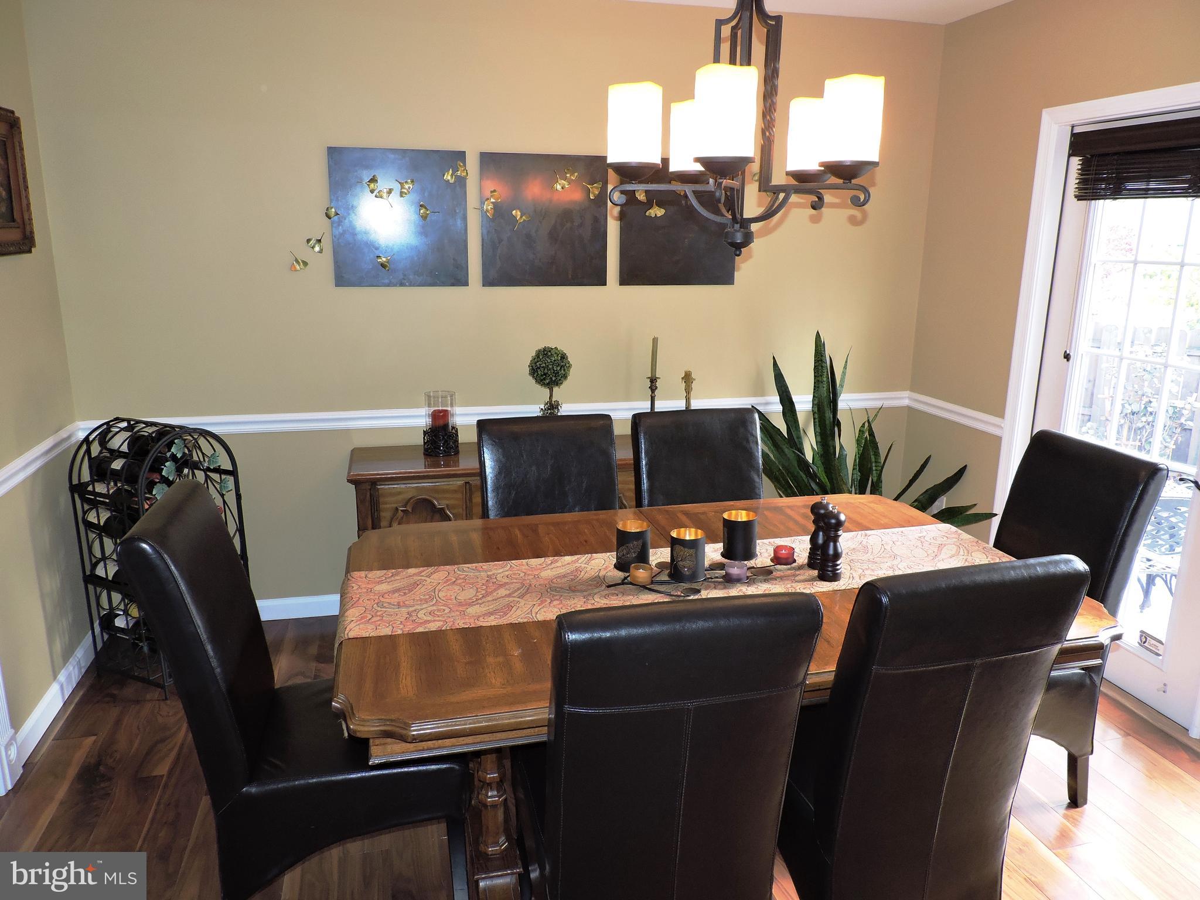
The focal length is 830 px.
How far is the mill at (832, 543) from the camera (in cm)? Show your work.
Edges: (834, 506), (828, 582)
True size ~ 18.2 cm
Apparent size = sqrt((834 - 828)**2 + (582 - 506)**2) = 76 px
Distance from the camera = focal length * true size / apparent size = 830 * 18.2 / 76 = 198.8 cm
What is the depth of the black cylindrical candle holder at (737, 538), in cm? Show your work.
Edges: (739, 509), (739, 561)
True size ~ 13.4 cm
Apparent size = 561 - 509 = 52 px
Distance from the camera = focal length * true size / apparent size = 830 * 13.4 / 52 = 213.9 cm
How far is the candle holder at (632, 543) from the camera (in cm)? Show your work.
Edges: (628, 519), (626, 573)
True size ~ 13.3 cm
Apparent size = sqrt((628 - 626)**2 + (573 - 519)**2) = 54 px
Distance from the camera = focal length * true size / apparent size = 830 * 13.3 / 54 = 204.4 cm
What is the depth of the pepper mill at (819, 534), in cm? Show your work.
Edges: (822, 497), (810, 568)
True size ~ 17.9 cm
Apparent size = sqrt((822 - 810)**2 + (568 - 497)**2) = 72 px
Distance from the camera = focal length * true size / apparent size = 830 * 17.9 / 72 = 206.3 cm
